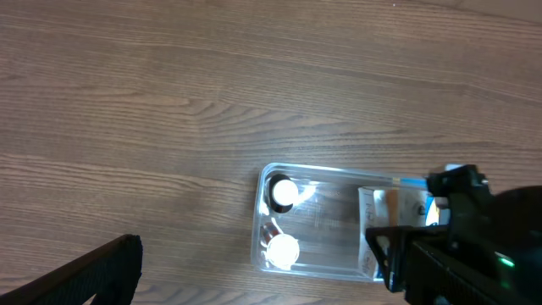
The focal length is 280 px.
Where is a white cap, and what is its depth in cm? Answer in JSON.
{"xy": [284, 191], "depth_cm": 32.0}
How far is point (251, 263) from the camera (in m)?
0.415
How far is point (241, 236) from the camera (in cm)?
41.9
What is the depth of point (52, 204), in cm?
39.5
